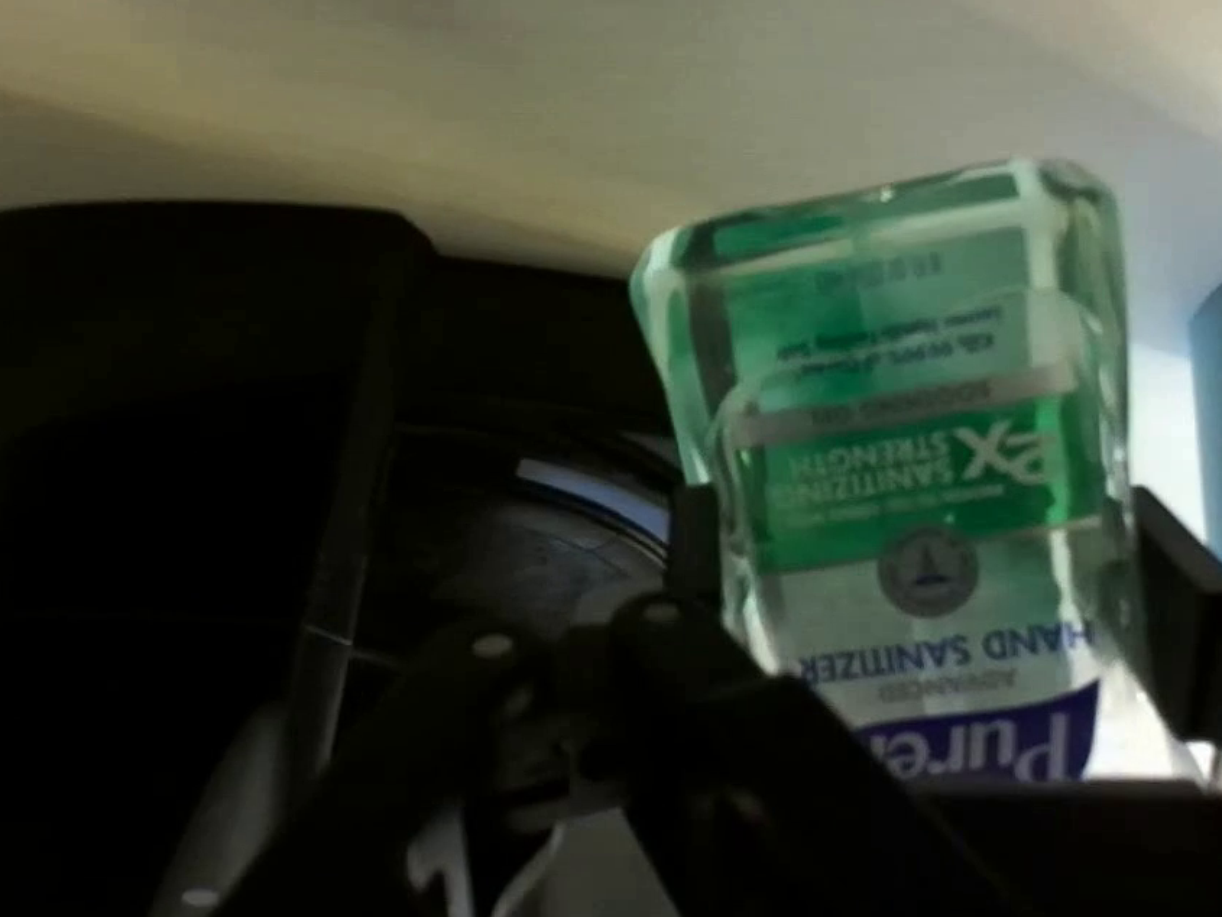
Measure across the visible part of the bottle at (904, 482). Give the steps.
Physical size ≈ 5.6 cm
Opposite edges: (721, 501), (1125, 461)
Size in the image = √((1125 - 721)² + (501 - 461)²) = 406 px
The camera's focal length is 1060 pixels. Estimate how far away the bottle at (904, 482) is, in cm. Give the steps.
Depth = focal length · physical size / size in the image = 1060 · 5.6 / 406 = 14.6 cm
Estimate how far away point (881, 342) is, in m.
0.15
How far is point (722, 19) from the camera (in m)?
0.20
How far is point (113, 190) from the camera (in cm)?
24.7
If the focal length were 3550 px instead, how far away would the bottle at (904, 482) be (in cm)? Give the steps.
Depth = focal length · physical size / size in the image = 3550 · 5.6 / 406 = 49.0 cm
